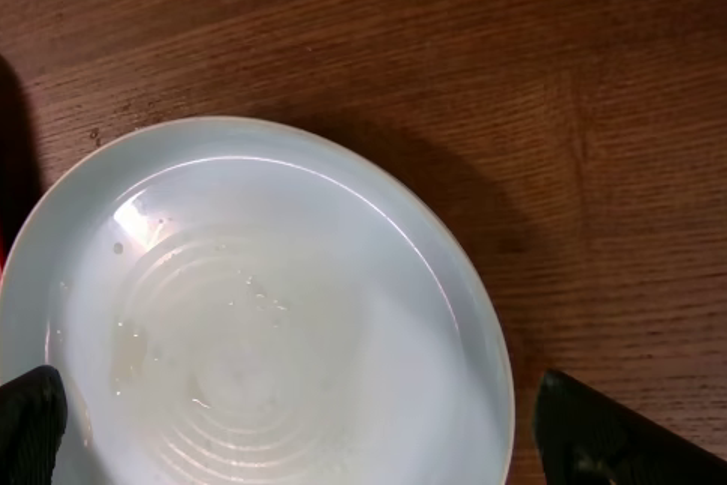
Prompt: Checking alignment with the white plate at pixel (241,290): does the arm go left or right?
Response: left

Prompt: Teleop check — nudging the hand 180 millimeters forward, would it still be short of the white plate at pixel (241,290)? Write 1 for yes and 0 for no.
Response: 0

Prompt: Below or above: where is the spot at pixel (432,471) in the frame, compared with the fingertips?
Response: below

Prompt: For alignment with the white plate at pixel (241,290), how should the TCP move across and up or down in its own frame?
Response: left by 22 millimeters / down by 30 millimeters

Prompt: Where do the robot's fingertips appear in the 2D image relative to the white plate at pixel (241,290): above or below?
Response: below

